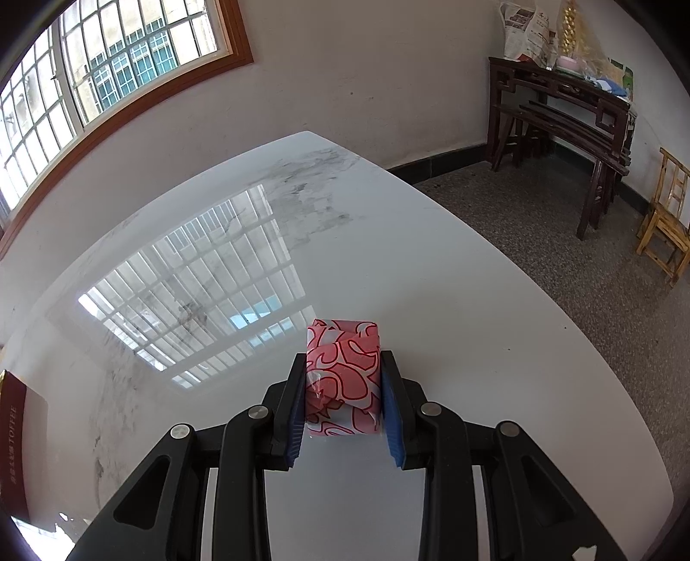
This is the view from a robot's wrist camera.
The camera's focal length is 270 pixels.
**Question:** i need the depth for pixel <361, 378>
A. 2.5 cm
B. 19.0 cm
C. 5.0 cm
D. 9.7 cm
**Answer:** D.

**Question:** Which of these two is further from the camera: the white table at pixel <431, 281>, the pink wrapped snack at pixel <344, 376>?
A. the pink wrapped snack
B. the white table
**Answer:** B.

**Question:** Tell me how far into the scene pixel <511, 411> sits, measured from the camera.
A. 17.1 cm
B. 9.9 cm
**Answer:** B.

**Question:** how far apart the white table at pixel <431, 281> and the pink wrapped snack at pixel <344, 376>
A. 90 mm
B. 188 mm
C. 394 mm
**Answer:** A.

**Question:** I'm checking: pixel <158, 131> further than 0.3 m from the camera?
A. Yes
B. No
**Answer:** A.

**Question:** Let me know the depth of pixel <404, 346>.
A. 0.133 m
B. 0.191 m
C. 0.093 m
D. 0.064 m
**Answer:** A.

